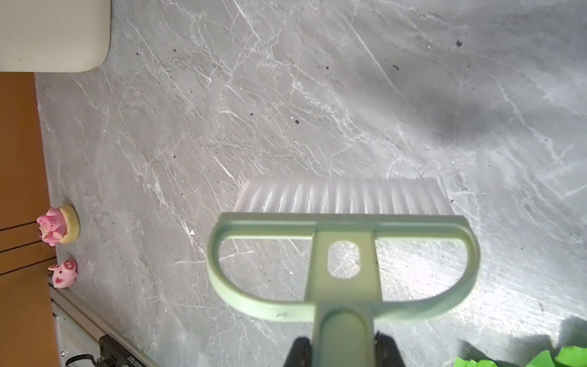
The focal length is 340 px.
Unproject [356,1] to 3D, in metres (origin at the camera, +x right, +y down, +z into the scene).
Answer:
(0.042, -0.111, 0.210)

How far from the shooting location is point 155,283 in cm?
45.3

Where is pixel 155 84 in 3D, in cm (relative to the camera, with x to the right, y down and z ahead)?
(-14.1, -9.9, 37.6)

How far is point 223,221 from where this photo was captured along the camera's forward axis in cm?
12.7

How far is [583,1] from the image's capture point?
0.134 metres

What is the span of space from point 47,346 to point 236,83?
2.360 feet

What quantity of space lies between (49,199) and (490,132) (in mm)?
747

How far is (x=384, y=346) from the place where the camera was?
0.082 meters

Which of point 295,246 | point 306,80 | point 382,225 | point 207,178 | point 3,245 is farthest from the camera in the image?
point 3,245

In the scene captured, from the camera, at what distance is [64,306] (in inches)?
27.32

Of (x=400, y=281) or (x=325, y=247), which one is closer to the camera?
(x=325, y=247)

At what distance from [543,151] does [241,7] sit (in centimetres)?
23.9

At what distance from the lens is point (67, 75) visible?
51.1 centimetres

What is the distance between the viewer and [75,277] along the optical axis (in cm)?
62.2

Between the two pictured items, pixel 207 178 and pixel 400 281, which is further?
pixel 207 178

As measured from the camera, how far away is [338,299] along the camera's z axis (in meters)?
0.095

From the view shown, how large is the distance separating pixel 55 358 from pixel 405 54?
0.870 meters

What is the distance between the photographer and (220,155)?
0.327 meters

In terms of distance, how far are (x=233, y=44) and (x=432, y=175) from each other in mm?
194

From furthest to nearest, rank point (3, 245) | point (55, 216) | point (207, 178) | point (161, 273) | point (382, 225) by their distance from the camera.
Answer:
point (3, 245)
point (55, 216)
point (161, 273)
point (207, 178)
point (382, 225)

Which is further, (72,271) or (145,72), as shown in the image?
(72,271)

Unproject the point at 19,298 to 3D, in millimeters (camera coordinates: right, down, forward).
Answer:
(-476, 188, 697)

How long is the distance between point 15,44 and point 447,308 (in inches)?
17.10
